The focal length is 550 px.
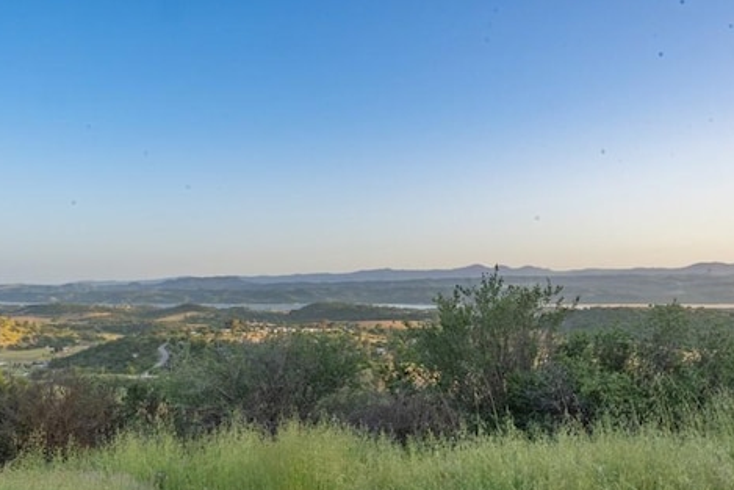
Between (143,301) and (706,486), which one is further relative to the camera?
(143,301)

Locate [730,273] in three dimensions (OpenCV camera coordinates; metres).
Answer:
(11.49, 0.96, 18.66)

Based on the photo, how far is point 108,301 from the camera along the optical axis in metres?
35.6

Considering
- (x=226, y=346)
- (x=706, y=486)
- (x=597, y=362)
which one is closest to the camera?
(x=706, y=486)

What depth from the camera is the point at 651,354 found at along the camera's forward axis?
302 inches

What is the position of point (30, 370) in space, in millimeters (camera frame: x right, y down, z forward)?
(-6172, 2306, 9461)

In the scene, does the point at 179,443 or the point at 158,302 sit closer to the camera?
the point at 179,443

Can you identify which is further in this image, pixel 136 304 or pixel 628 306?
pixel 136 304

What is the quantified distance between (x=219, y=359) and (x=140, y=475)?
147 inches

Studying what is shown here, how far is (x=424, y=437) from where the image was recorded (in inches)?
269

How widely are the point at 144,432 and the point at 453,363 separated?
15.5 ft

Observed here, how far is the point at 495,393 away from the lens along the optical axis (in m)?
7.81

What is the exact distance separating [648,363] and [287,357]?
16.7 ft

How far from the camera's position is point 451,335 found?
27.0 feet

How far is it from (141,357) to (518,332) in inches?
383

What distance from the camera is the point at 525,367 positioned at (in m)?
8.11

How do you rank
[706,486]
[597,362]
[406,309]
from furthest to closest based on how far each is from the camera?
[406,309]
[597,362]
[706,486]

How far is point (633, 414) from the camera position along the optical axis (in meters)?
6.08

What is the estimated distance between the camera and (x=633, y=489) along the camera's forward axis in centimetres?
344

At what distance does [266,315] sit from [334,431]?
12394mm

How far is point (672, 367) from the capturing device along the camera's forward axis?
7.57 meters

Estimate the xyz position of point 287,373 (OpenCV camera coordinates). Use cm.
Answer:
(-126, 202, 843)

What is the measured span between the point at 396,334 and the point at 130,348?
1000 cm
